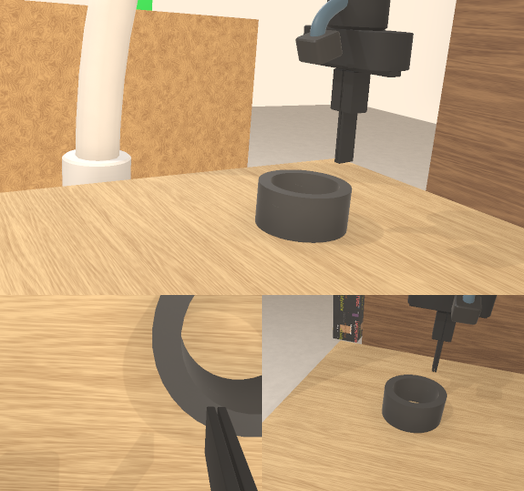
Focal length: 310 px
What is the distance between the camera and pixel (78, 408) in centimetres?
It's about 21.3cm away.
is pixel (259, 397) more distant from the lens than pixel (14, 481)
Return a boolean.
False
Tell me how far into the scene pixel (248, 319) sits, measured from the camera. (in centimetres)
It's about 17.3cm away.
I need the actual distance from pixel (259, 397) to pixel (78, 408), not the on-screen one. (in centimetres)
Roughly 11.7cm.
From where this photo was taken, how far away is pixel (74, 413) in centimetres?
Approximately 21.5cm.
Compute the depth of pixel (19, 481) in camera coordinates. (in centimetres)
About 24.4cm from the camera.
